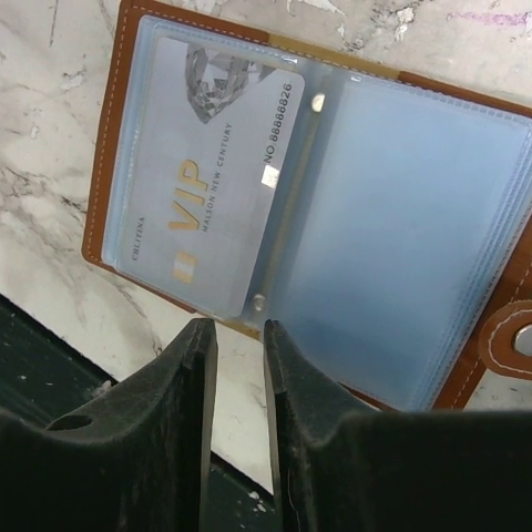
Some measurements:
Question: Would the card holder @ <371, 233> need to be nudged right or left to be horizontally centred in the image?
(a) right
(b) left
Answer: b

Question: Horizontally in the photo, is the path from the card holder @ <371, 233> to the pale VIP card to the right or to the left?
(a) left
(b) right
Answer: a

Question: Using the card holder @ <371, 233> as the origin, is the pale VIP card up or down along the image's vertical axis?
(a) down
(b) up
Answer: b

